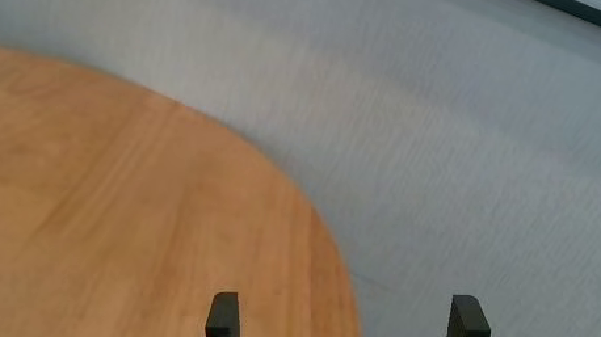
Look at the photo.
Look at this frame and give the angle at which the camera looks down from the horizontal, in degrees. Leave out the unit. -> 27
